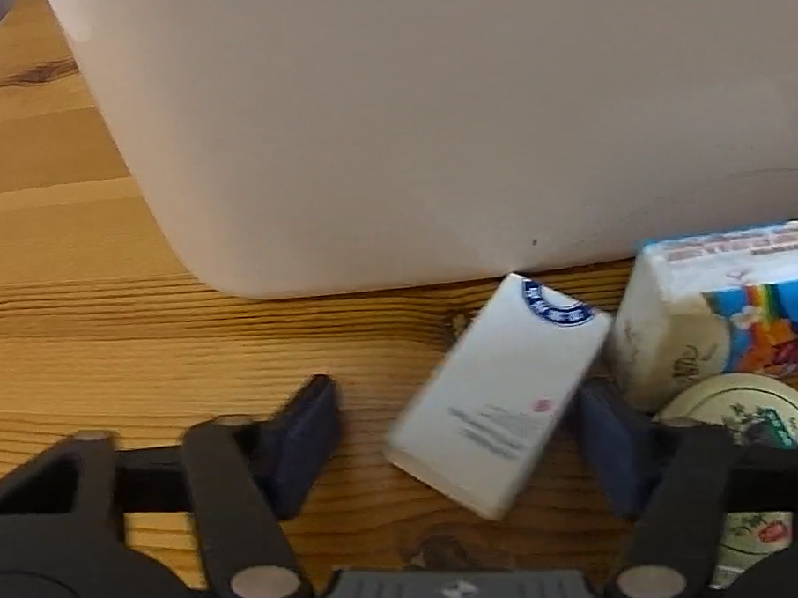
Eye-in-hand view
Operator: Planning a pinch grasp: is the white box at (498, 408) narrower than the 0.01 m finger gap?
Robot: No.
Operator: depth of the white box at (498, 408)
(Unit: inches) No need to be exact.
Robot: 6 in.
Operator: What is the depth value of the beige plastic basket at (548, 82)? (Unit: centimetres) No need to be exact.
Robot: 12 cm.
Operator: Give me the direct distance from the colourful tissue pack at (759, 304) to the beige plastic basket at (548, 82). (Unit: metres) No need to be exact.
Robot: 0.07 m.
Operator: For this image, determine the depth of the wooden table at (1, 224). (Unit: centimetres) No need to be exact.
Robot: 21 cm.
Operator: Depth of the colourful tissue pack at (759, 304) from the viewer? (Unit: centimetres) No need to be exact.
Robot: 14 cm.
